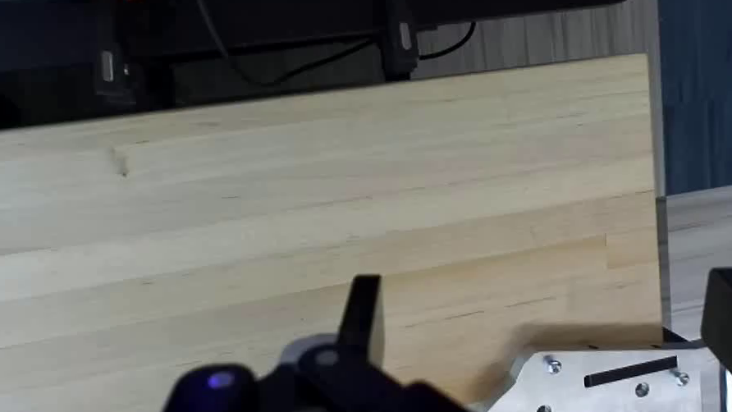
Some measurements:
Could you figure out which of the surface at (669,149) and the surface at (35,386) is farther away?
[1] the surface at (35,386) [2] the surface at (669,149)
2
Camera distance of the surface at (648,384)?
[1] 0.35 m [2] 0.54 m
2
How much is the distance from the surface at (125,327) to the surface at (669,149)?
[1] 0.72 m [2] 1.22 m [3] 2.09 m
2
